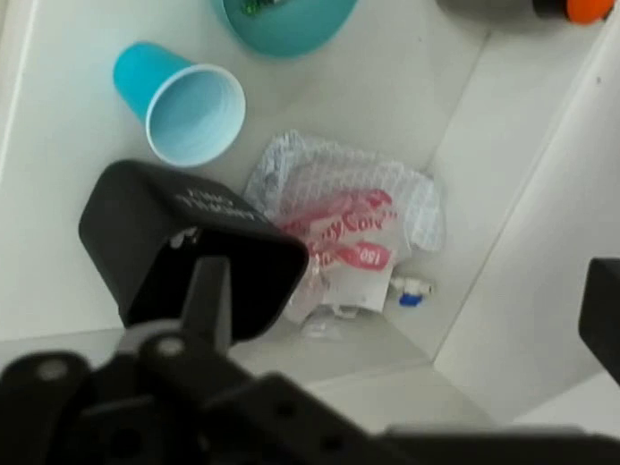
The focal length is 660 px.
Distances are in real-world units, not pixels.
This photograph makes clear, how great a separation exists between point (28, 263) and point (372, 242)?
0.423m

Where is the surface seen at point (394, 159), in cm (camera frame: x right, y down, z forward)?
(12.3, -10.8, 97.1)

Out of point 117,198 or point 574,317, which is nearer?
point 117,198

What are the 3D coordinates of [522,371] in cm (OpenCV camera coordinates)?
(28.4, 18.6, 90.2)

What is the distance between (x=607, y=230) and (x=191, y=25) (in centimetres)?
55.5

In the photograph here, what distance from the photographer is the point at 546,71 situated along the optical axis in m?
0.885

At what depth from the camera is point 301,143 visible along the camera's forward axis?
0.813 meters

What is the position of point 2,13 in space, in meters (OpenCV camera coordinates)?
(-0.297, -0.212, 0.616)

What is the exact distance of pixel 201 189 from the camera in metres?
0.714

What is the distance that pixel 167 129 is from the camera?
24.30 inches

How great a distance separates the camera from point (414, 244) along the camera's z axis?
961mm

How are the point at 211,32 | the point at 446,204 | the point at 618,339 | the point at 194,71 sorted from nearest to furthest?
the point at 618,339
the point at 194,71
the point at 211,32
the point at 446,204

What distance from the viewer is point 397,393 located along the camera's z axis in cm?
91.8

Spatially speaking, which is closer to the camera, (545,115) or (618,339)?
(618,339)

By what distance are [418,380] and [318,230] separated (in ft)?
0.976

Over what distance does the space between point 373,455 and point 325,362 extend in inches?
33.85

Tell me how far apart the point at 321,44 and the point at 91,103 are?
0.253m

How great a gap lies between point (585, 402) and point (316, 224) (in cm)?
47.5

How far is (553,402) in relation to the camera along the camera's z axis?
0.380 m

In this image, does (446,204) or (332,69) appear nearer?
(332,69)

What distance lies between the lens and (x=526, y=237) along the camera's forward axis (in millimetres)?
902

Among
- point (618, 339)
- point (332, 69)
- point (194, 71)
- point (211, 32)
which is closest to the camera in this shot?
point (618, 339)

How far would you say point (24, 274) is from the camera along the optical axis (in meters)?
0.700
